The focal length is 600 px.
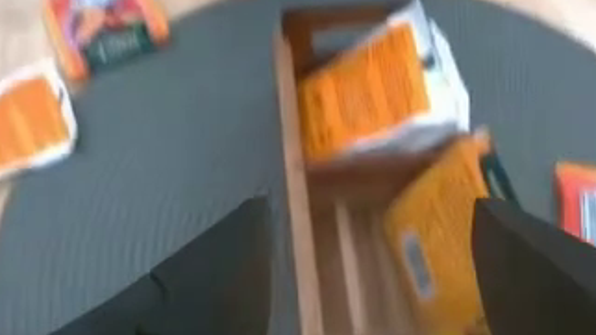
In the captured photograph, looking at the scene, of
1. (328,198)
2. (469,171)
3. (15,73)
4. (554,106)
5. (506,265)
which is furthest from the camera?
(15,73)

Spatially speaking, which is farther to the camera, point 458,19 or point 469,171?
point 458,19

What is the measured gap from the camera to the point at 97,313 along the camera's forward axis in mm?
66

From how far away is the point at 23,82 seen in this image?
35.0 cm

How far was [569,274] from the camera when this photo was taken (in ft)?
0.24

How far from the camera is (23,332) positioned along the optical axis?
27.9cm

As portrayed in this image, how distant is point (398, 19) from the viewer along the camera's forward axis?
0.934 feet

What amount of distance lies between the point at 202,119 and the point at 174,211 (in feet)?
0.19

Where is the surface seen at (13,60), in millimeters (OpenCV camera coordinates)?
(-171, -65, 364)

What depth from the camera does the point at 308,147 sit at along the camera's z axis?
285 millimetres

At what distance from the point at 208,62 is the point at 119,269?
13.2 cm

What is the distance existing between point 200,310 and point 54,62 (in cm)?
33.5

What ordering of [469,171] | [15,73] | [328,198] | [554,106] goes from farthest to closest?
[15,73] → [554,106] → [328,198] → [469,171]

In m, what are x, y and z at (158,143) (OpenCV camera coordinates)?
(-0.075, -0.014, 0.329)

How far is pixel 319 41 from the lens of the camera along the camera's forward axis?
0.30 meters

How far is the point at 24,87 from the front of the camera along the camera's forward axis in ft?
1.14

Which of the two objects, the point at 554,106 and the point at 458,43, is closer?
the point at 554,106

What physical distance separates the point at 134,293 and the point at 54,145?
0.28 metres

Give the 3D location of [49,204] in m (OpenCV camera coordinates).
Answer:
(-0.126, 0.018, 0.312)

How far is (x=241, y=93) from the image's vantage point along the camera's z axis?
0.34m

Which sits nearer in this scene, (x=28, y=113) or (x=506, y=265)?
(x=506, y=265)

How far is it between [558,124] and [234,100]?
0.598ft

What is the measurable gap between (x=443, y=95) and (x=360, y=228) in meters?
0.08
